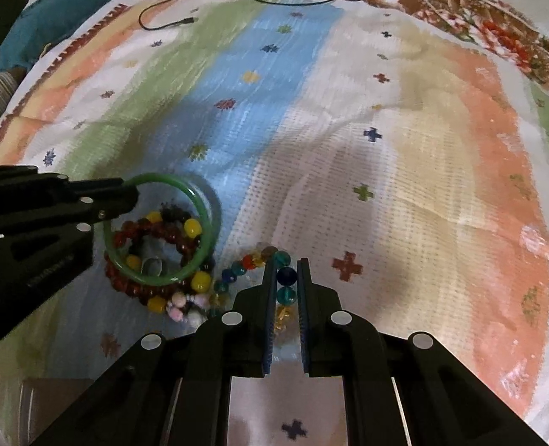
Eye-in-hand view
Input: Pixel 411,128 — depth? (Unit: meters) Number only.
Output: 0.203
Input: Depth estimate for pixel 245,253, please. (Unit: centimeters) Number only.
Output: 17.2
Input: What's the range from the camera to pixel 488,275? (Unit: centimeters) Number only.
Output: 15.1
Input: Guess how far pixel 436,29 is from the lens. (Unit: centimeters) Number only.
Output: 31.3
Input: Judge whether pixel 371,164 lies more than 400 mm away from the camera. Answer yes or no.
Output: no
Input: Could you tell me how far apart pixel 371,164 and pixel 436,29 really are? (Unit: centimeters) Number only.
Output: 40.0
